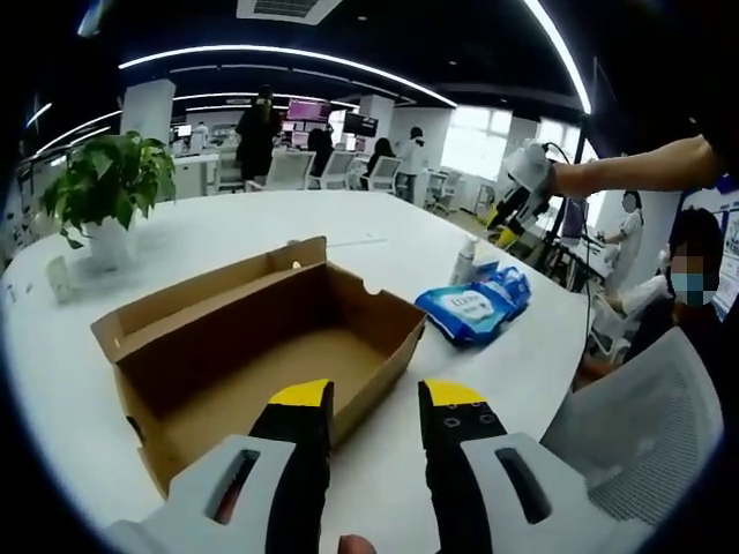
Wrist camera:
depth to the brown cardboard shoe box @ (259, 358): 26.0 cm
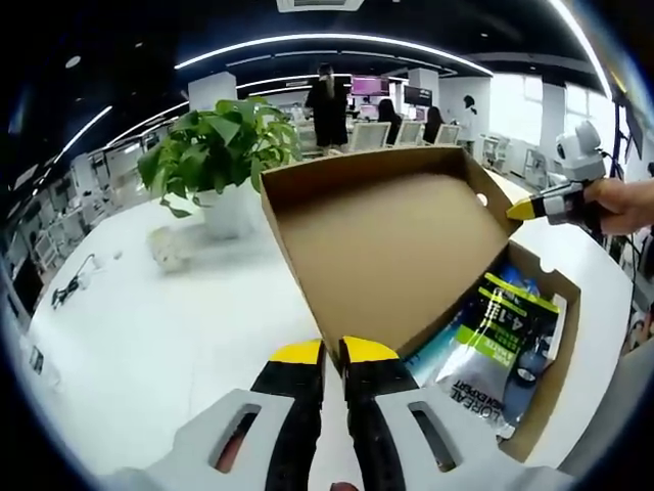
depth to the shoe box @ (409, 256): 18.5 cm
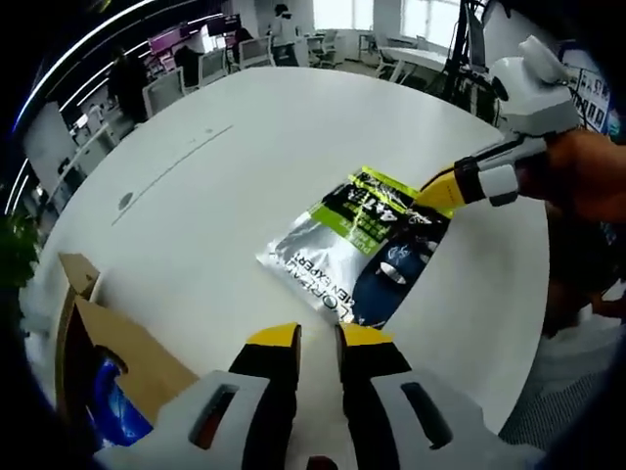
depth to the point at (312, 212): 20.0 cm
